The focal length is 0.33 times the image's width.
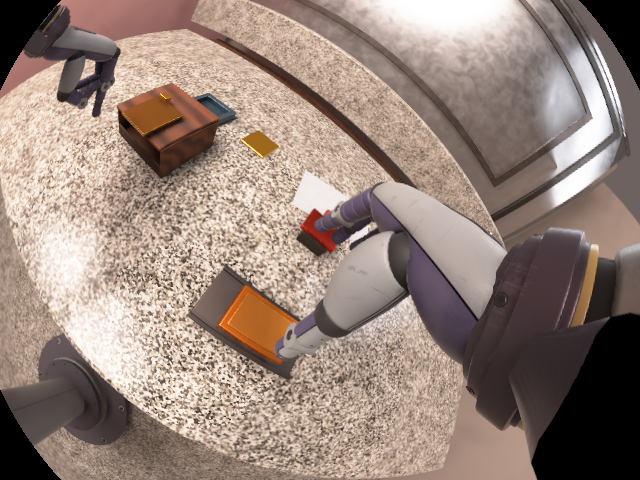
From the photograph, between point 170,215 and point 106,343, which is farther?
point 170,215

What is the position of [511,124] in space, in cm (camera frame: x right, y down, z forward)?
(94.3, -56.9, 63.1)

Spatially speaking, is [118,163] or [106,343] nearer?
[106,343]

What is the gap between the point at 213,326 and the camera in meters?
0.260

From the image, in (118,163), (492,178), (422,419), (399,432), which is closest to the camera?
(118,163)

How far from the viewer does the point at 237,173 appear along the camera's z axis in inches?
15.87

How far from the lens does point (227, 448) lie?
182 millimetres

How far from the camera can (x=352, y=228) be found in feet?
0.679

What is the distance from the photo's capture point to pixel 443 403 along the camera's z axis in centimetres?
45.8

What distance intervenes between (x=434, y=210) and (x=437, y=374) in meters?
0.676

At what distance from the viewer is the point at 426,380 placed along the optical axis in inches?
18.03

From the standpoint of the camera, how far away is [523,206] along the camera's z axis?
2.779 feet

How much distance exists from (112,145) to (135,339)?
0.367 meters

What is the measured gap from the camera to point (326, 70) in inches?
28.50

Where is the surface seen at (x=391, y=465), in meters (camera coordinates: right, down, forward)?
(0.171, 0.539, 0.280)

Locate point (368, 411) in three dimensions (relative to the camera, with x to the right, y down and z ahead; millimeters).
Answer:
(100, 353, 331)

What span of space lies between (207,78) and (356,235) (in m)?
0.677

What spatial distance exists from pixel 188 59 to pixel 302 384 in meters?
1.009

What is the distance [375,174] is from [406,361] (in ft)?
2.053

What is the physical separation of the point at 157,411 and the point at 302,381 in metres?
0.237

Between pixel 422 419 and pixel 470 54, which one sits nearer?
pixel 422 419

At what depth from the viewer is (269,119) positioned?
21.29 inches

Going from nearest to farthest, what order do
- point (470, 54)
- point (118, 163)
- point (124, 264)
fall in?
point (124, 264) < point (118, 163) < point (470, 54)
